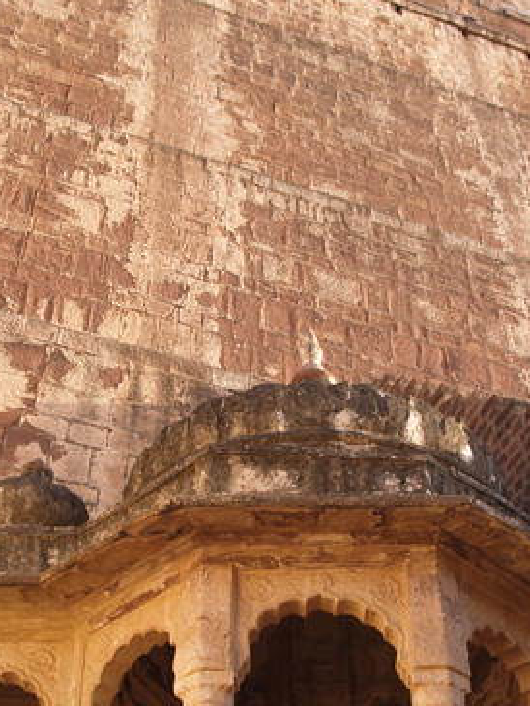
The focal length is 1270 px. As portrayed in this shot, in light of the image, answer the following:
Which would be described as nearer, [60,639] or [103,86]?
[60,639]

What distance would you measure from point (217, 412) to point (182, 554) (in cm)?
81

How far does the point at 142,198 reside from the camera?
34.7ft

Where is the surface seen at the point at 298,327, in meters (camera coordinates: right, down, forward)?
(0.28, -0.20, 10.39)

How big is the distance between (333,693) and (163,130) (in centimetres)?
542

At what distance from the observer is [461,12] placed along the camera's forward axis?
14619 mm

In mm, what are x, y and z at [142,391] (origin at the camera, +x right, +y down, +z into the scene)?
(-901, 287, 9325)

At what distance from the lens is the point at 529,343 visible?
37.6 feet

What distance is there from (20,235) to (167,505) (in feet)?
15.3

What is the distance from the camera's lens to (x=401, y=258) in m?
11.4

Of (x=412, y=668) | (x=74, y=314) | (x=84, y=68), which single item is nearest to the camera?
(x=412, y=668)

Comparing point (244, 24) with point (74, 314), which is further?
point (244, 24)

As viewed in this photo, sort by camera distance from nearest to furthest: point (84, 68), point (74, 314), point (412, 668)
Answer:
point (412, 668) → point (74, 314) → point (84, 68)

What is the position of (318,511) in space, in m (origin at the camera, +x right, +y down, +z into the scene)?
(0.24, 0.73, 5.79)

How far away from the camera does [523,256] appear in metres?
12.2

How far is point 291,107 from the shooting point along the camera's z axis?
12151 mm

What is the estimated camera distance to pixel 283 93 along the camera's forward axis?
12.2m

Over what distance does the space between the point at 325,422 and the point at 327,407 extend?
11 cm

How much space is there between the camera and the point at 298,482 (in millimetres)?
5875

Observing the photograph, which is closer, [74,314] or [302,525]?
[302,525]

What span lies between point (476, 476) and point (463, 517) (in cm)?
64

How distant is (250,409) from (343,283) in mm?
4649

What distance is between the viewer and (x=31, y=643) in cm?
642
